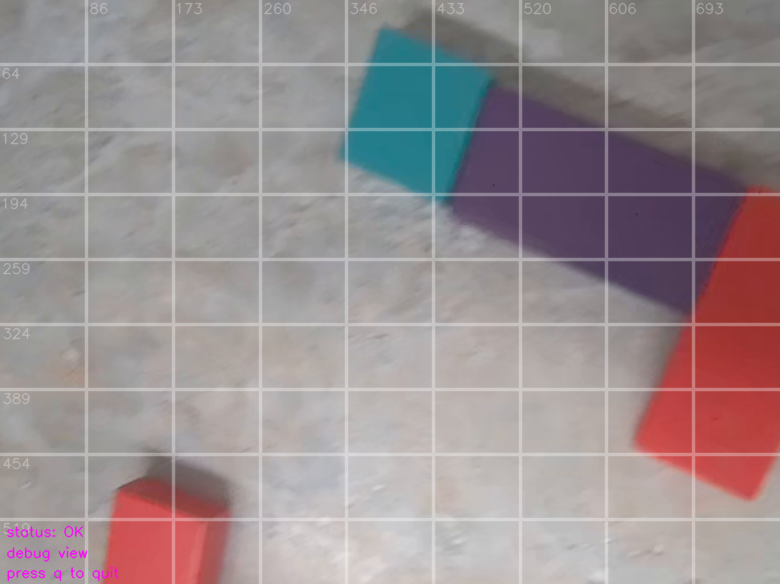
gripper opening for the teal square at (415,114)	2.9 centimetres
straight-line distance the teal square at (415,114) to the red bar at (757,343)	9.2 centimetres
